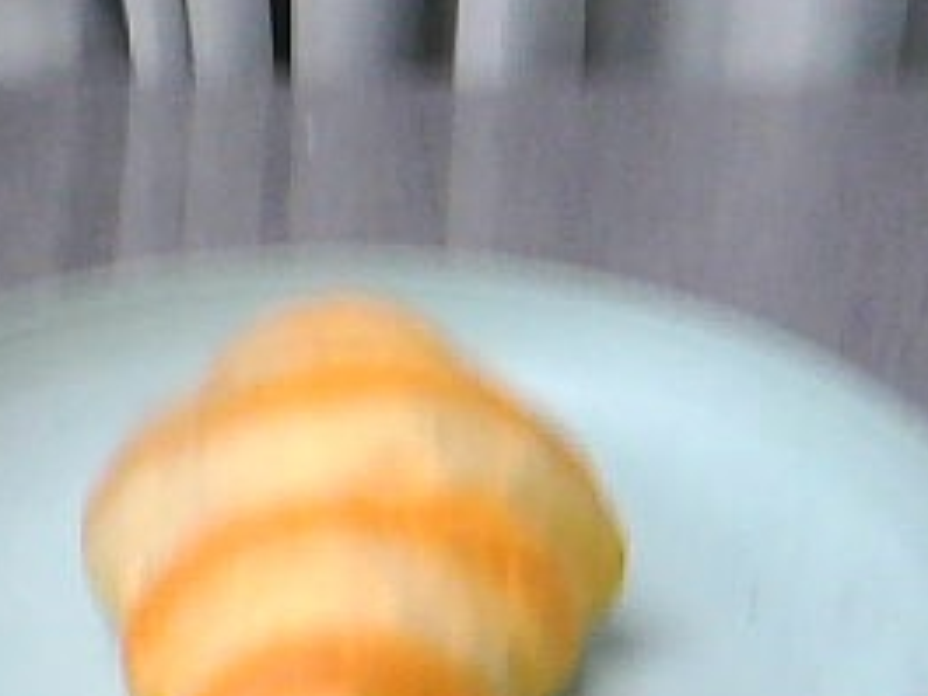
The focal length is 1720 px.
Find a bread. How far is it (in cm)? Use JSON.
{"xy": [355, 564], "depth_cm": 23.4}
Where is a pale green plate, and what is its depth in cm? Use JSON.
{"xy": [807, 662], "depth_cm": 27.7}
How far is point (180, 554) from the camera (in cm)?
24.4
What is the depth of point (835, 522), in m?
0.304
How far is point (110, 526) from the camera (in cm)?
25.9
